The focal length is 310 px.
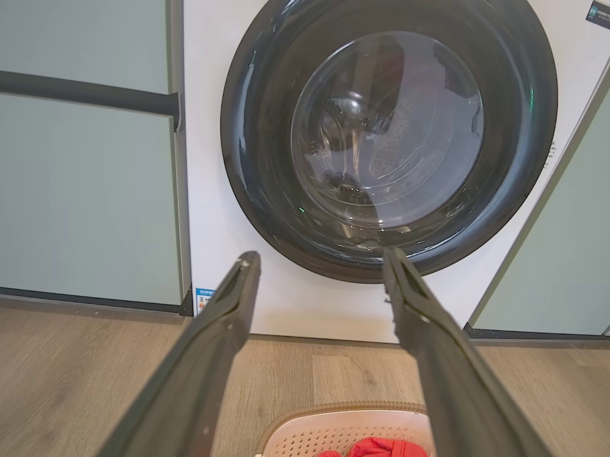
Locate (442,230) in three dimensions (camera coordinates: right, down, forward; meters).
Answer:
(0.239, 0.004, 0.525)

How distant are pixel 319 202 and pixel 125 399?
0.497 metres

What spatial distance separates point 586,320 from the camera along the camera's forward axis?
28.99 inches

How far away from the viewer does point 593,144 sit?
1.595 ft

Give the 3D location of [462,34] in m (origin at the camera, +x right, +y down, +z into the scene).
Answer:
(0.208, -0.258, 0.385)

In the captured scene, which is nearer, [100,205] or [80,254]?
[100,205]

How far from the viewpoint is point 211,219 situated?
0.539 metres

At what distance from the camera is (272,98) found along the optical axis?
42.3cm

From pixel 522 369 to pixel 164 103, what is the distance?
966 mm

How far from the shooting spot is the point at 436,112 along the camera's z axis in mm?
460

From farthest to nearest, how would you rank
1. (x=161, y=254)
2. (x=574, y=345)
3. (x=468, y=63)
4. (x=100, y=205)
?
(x=574, y=345) → (x=161, y=254) → (x=100, y=205) → (x=468, y=63)

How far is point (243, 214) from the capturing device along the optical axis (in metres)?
0.531

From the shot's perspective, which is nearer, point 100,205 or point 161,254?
point 100,205

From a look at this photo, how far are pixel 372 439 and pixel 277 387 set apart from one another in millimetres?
215

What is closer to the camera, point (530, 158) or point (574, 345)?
point (530, 158)

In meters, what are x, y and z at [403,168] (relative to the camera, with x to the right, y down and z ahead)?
(0.167, -0.101, 0.512)

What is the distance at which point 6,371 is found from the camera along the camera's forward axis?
59.1cm

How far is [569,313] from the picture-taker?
71.6 centimetres

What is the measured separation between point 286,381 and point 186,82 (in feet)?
1.859

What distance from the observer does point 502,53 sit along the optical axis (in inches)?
15.32

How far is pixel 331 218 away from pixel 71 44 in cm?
43.5

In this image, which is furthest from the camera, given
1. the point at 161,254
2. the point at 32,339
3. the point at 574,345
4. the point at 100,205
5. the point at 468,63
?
the point at 574,345

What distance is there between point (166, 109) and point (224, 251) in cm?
25.0
